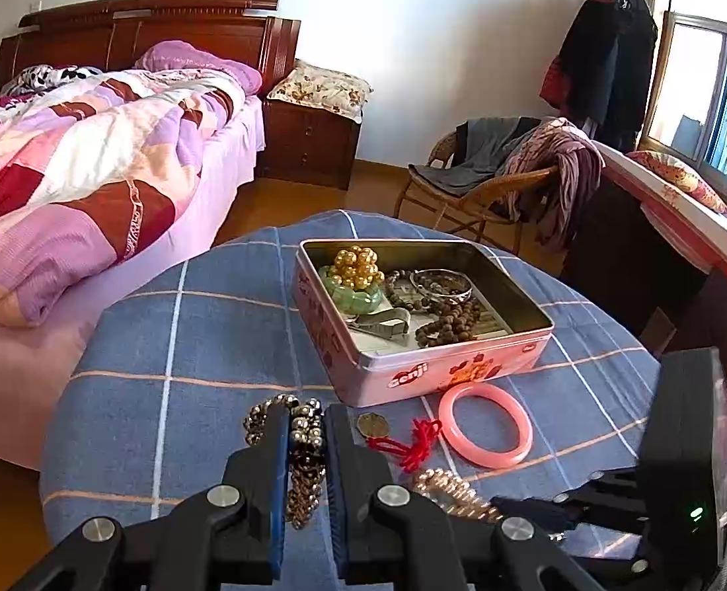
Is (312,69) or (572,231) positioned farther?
(312,69)

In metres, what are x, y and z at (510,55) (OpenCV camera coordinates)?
(1.029, -1.575, 2.233)

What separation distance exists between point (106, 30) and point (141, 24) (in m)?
0.246

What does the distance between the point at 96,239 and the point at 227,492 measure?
1.783ft

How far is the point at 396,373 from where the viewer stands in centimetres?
26.6

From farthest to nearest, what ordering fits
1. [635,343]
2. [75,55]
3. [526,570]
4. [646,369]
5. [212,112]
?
[75,55]
[212,112]
[635,343]
[646,369]
[526,570]

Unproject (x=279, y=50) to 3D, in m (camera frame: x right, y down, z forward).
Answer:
(-0.416, -1.365, 1.927)

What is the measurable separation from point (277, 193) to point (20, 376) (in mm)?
1780

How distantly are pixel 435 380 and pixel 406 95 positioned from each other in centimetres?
246.0

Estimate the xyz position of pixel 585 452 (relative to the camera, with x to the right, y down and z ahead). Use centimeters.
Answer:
(18.6, 12.3, 27.9)

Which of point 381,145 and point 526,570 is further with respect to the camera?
point 381,145

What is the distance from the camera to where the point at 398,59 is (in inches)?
87.06

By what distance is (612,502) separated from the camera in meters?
0.166

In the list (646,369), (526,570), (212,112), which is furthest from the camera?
(212,112)

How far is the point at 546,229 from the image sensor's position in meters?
1.224

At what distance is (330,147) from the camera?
212.6 cm

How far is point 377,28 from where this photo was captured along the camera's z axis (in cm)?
208.8

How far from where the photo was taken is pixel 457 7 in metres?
2.039

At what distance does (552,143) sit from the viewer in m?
1.127

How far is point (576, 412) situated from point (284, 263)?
1.007 feet

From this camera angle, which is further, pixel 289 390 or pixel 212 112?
pixel 212 112

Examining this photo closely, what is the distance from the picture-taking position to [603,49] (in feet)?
5.342

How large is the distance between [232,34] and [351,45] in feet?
2.331
